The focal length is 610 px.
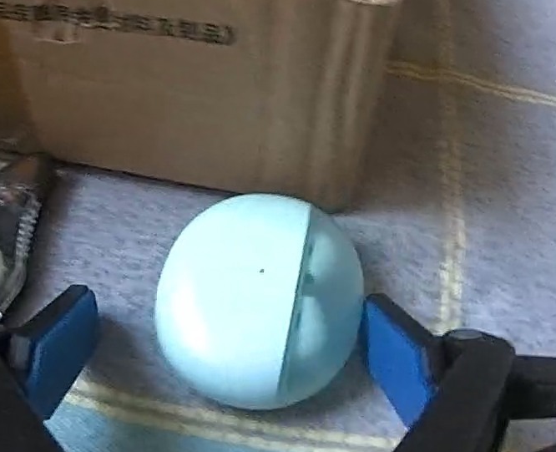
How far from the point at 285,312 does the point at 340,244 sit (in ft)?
0.076

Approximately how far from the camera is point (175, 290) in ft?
0.430

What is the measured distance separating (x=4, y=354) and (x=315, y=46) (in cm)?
9.4

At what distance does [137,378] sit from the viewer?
0.499 feet

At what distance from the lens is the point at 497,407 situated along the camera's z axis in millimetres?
80

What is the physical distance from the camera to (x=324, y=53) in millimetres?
140

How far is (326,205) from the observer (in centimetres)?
18.3

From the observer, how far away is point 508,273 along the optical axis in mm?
182

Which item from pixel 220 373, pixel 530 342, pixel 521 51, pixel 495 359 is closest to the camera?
pixel 495 359

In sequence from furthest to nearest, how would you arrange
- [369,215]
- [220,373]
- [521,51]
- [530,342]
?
[521,51], [369,215], [530,342], [220,373]

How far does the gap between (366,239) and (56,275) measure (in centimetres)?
9.1

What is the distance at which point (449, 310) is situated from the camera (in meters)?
0.172

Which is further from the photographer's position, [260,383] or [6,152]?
[6,152]

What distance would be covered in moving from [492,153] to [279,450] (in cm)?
13.0

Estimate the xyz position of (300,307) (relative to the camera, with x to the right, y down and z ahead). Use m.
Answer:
(0.005, 0.017, 0.130)

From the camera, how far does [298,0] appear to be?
130 millimetres

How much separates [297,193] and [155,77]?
5.4cm

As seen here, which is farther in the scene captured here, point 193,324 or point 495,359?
point 193,324

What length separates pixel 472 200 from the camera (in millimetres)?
198

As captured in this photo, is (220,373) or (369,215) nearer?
(220,373)

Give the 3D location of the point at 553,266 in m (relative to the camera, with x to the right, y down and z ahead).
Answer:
(0.087, 0.015, 0.184)

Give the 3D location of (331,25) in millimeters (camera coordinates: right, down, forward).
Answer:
(12, -45, 134)
